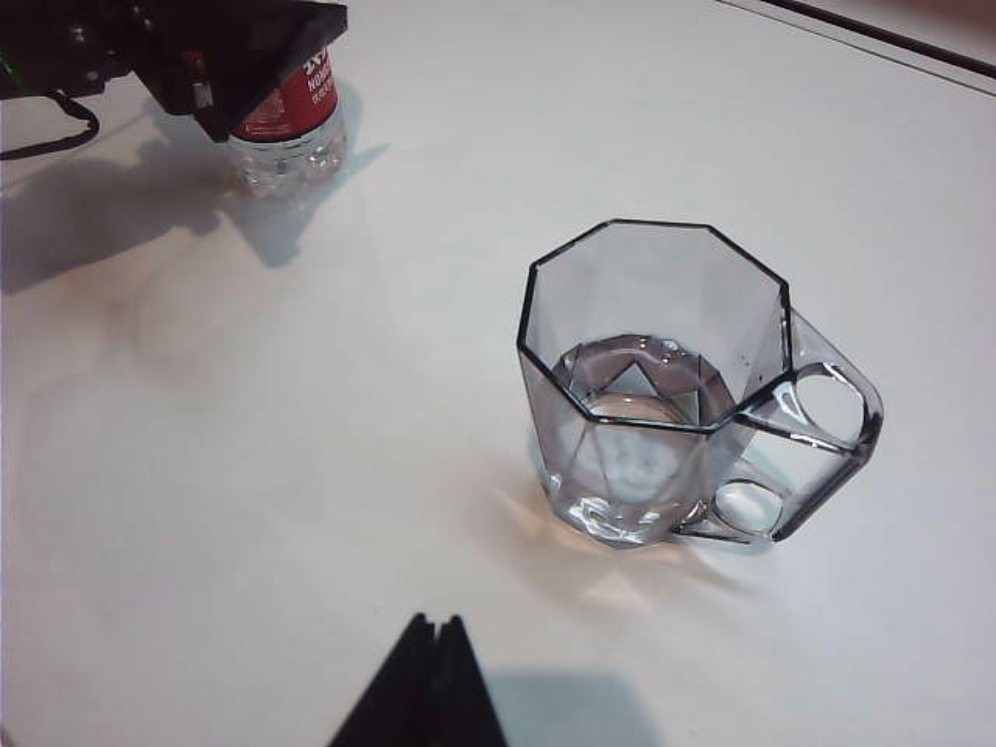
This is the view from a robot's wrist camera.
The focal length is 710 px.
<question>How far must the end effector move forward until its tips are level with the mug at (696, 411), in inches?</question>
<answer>Around 6.8 in.</answer>
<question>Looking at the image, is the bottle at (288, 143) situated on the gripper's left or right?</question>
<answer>Left.</answer>
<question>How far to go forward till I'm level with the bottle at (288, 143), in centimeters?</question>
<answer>Around 30.7 cm.</answer>
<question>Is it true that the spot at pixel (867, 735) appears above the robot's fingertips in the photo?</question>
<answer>No.</answer>
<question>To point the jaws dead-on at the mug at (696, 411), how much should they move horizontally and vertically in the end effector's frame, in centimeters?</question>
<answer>Right 8.1 cm and down 8.0 cm.</answer>
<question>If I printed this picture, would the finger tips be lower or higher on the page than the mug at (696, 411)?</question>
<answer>Lower.</answer>
